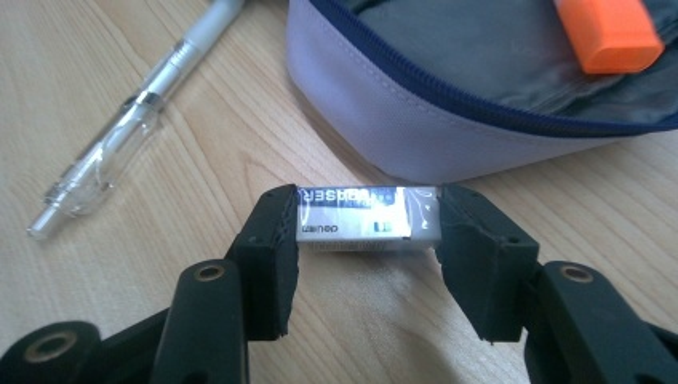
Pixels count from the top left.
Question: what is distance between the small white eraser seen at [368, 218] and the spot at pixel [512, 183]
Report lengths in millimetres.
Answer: 70 millimetres

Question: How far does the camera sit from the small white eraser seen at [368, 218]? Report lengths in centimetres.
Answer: 9.0 centimetres

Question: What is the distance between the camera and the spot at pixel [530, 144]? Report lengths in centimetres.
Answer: 10.4 centimetres

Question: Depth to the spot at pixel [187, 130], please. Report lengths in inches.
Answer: 5.6 inches

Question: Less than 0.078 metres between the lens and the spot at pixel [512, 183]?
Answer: no

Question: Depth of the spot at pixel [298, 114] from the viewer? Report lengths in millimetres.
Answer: 145 millimetres

